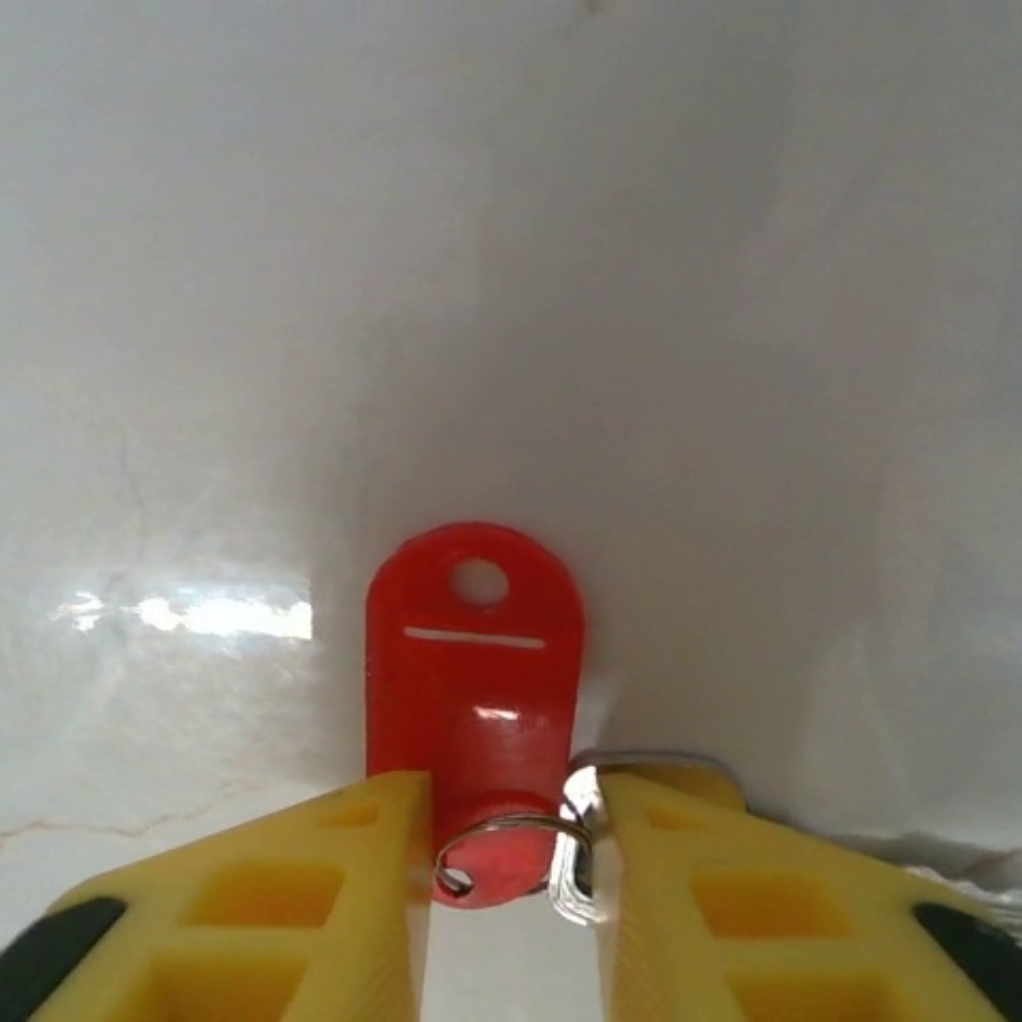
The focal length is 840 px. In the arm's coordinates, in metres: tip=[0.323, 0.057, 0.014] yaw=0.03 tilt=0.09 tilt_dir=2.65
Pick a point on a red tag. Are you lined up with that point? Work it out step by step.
Red tag: at (471, 671)
Where the gripper would land: (514, 810)
Error right in the image ~ -0.004 m
Error up in the image ~ 0.019 m
Image right, in the arm's axes = (cos(yaw), sin(yaw)) = (cos(0.03), sin(0.03)) = (1.000, 0.030)
Image up, in the arm's axes = (-sin(yaw), cos(yaw)) = (-0.030, 1.000)
Move = error right * image right + error up * image up = -0.004 * (1.000, 0.030) + 0.019 * (-0.030, 1.000) = (-0.005, 0.019) m
New position = tip + move = (0.323, 0.057) + (-0.005, 0.019) = (0.318, 0.076) m
Distance to move = sqrt((-0.005)**2 + 0.019**2) = 0.01965 m
Lined up (within 0.02 m)? 0.01965 < 0.02, so yes
